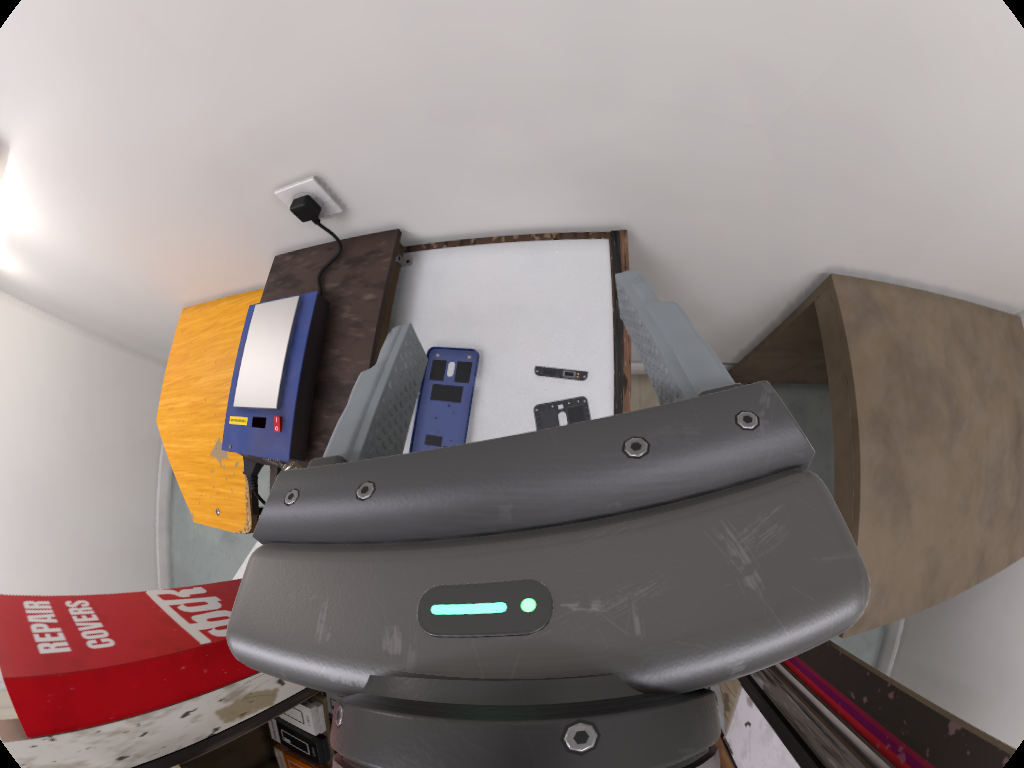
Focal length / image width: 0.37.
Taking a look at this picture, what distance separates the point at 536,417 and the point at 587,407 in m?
0.066

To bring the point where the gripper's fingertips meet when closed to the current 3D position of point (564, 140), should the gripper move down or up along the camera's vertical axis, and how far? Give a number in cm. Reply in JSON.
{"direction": "up", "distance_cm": 25.3}

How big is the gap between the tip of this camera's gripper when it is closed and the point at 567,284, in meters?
0.388

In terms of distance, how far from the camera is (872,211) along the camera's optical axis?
12.98 inches

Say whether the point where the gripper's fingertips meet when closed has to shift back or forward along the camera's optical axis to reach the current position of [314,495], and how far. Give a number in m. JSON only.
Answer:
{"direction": "back", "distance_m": 0.081}

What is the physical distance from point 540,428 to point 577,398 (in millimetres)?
60

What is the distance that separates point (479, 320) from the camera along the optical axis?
52.7 cm

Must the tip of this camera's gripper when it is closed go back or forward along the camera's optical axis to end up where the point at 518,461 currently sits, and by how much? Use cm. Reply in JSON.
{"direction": "back", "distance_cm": 8.7}

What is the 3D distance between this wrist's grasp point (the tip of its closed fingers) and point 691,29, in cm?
33.2

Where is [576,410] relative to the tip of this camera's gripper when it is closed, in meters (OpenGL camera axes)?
(0.079, -0.060, -0.315)

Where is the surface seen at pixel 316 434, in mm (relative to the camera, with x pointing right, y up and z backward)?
(-278, -72, -481)

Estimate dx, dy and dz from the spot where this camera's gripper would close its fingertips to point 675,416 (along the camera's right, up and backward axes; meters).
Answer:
(0.027, -0.033, 0.089)

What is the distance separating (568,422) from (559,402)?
0.092 ft

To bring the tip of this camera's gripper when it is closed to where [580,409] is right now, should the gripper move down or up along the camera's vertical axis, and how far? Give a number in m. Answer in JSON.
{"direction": "down", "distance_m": 0.059}

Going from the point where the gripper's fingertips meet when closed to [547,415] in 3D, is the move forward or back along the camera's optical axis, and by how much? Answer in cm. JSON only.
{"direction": "forward", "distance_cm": 32.1}

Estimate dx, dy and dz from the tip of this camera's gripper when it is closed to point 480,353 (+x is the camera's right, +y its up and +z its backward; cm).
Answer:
(-4.5, 1.5, -36.3)

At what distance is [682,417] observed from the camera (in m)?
0.061

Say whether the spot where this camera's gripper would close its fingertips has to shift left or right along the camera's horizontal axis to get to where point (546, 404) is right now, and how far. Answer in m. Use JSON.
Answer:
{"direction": "right", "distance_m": 0.042}

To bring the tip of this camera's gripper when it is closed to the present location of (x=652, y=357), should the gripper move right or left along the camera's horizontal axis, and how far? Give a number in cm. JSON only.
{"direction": "right", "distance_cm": 4.0}

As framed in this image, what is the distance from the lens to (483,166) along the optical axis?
16.46 inches
